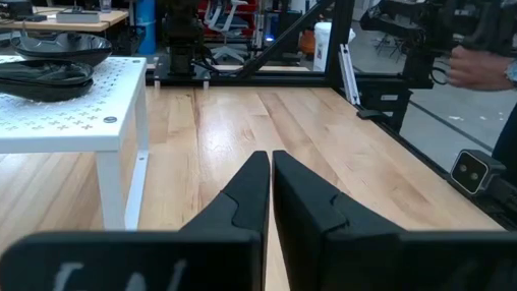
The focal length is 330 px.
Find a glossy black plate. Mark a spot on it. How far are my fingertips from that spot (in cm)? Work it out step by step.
Where the fingertips would meet: at (272, 169), depth ≈ 11.0 cm
Glossy black plate: at (83, 48), depth ≈ 33.8 cm
Ahead = object depth − fingertip depth = 33.8 − 11.0 = 22.8 cm
Right of the fingertips ≈ -17.3 cm
Down from the fingertips ≈ -8.4 cm
Straight-line distance = √(ahead² + right² + down²) = √(22.8² + (-17.3)² + (-8.4)²) = 29.8 cm
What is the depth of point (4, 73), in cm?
25.0
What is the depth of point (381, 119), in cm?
63.5
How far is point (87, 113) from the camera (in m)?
0.251
